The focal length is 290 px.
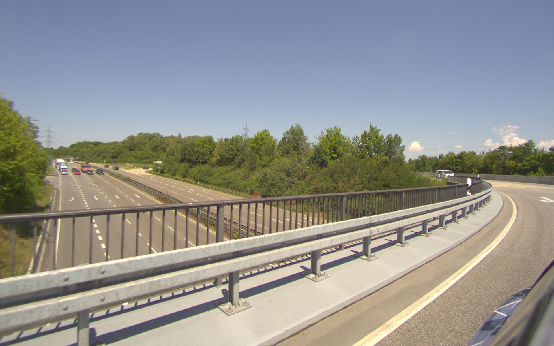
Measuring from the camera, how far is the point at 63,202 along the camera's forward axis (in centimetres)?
4825

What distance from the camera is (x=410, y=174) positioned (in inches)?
1793

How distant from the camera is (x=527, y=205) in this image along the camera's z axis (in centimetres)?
1389

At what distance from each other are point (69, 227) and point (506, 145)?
299 feet

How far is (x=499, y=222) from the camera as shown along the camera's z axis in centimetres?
892

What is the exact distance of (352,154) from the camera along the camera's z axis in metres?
60.8

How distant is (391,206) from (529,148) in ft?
262

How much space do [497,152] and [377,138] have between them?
127 ft

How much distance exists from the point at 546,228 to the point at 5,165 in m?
30.6

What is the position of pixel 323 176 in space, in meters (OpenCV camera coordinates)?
(10.11, 1.26, 57.68)

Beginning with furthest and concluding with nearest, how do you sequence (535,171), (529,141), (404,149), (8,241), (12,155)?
1. (529,141)
2. (535,171)
3. (404,149)
4. (12,155)
5. (8,241)

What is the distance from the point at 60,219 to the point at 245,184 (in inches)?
1627

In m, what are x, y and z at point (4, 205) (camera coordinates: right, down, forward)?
(-23.29, 2.98, 24.85)

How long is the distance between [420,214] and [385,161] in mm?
47219

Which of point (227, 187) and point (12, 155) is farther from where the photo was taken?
point (227, 187)

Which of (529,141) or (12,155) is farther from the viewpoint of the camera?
(529,141)

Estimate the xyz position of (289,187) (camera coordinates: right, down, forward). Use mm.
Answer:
(3469, 3585, 60304)

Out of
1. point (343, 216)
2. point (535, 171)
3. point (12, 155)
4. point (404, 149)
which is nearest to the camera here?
point (12, 155)

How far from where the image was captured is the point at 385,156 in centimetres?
5639

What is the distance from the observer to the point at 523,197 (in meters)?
18.2

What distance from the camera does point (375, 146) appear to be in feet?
198

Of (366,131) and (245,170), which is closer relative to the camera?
(366,131)

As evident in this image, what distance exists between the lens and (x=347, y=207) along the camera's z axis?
16.4ft
